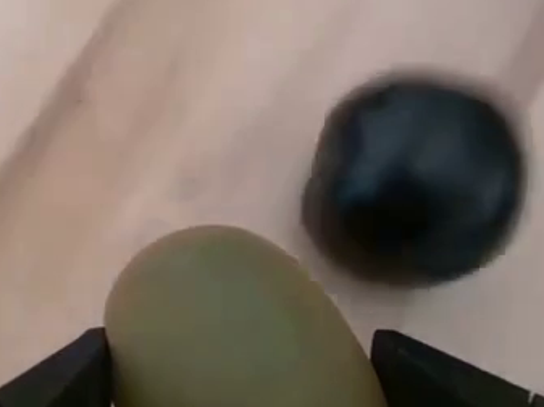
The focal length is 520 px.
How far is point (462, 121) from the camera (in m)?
0.120
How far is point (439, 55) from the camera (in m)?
0.171
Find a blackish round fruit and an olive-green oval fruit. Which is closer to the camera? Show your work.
Blackish round fruit: pixel (415, 186), depth ≈ 11.9 cm
Olive-green oval fruit: pixel (251, 404), depth ≈ 8.6 cm
Compare the depths: 8.6 < 11.9
Closer to the camera: olive-green oval fruit
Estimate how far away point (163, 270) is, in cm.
10.1
